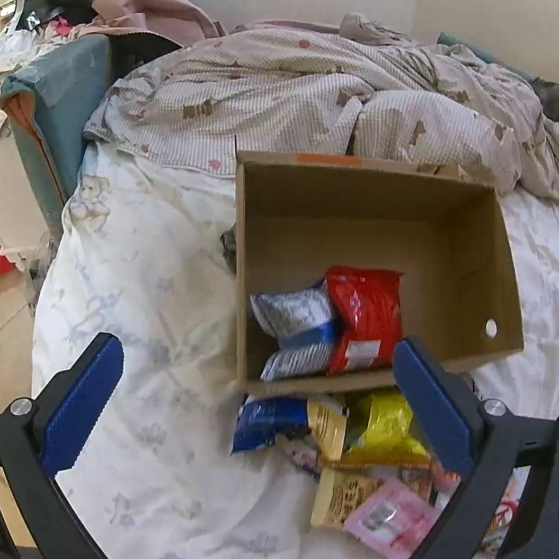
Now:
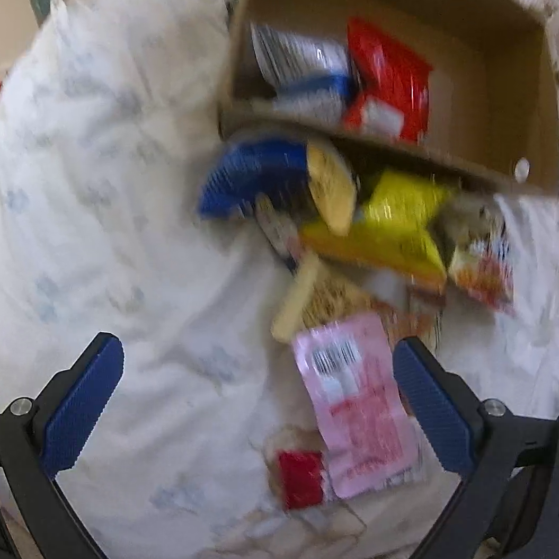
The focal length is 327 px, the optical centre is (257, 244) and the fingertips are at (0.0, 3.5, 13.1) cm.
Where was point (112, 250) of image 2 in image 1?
[171, 476]
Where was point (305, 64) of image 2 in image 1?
[297, 322]
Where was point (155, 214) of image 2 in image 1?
[199, 449]
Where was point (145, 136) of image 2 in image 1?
[179, 385]
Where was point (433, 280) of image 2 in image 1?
[422, 462]
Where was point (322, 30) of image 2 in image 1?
[305, 272]
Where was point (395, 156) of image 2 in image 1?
[374, 388]
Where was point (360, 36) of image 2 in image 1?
[336, 287]
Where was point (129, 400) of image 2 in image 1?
out of view
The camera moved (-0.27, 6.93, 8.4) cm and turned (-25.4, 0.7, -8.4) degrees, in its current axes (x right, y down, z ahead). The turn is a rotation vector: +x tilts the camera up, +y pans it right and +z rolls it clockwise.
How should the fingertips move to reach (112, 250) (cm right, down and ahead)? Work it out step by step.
Same point in image 1: (171, 476)
Lens distortion: too large to triangulate
Estimated depth ≈ 20.0 cm
Right of the camera ≈ -9.5 cm
Down from the camera ≈ 0.4 cm
Offset = (right, down, depth) − fingertips = (-9.5, 0.4, 20.0) − (0.0, 3.5, 13.1) = (-9.5, -3.1, 6.9) cm
Would the fingertips close on that exact spot? no
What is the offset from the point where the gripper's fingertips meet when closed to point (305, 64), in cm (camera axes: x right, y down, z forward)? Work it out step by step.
Same point in image 1: (297, 322)
Lens distortion: too large to triangulate
Estimated depth ≈ 19.6 cm
Right of the camera ≈ 3.3 cm
Down from the camera ≈ -12.2 cm
Offset = (right, down, depth) − fingertips = (3.3, -12.2, 19.6) − (0.0, 3.5, 13.1) = (3.3, -15.7, 6.5) cm
Would the fingertips close on that exact spot? no
